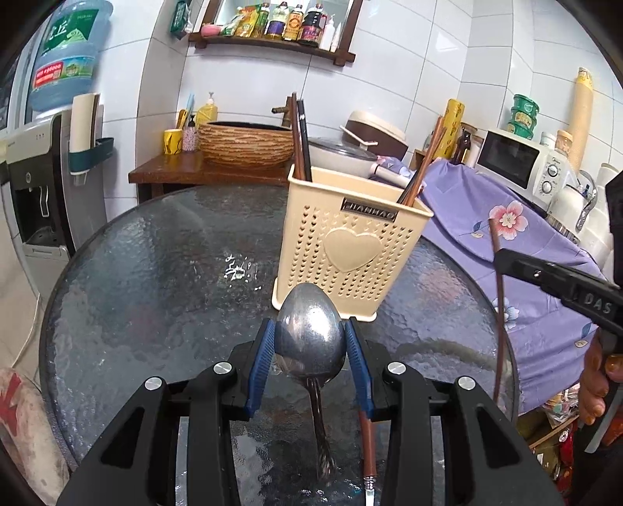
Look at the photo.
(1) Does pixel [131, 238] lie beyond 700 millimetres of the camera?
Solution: No
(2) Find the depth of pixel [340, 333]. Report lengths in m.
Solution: It's about 0.117 metres away.
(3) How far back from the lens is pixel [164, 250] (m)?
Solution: Roughly 0.322 metres from the viewpoint.
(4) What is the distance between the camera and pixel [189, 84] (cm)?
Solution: Roughly 77.8 centimetres.
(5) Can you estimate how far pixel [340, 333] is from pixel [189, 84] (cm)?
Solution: Close to 123.7 centimetres.
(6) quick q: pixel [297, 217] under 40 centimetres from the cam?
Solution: Yes
